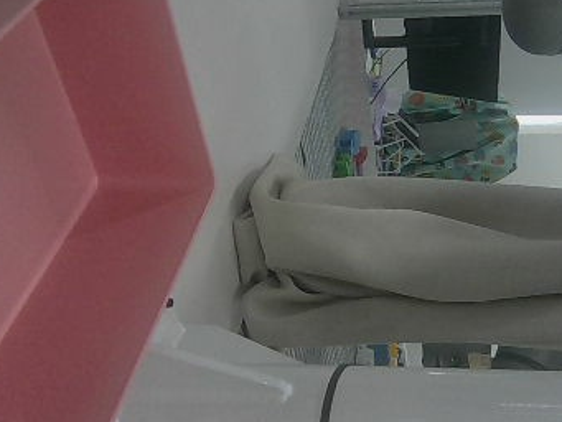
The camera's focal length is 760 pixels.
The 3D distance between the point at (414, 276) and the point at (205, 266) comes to 0.263m.
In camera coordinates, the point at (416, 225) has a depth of 0.980m.
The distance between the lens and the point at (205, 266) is 0.914m.
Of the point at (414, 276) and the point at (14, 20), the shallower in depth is the point at (14, 20).
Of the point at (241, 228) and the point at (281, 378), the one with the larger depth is the point at (241, 228).
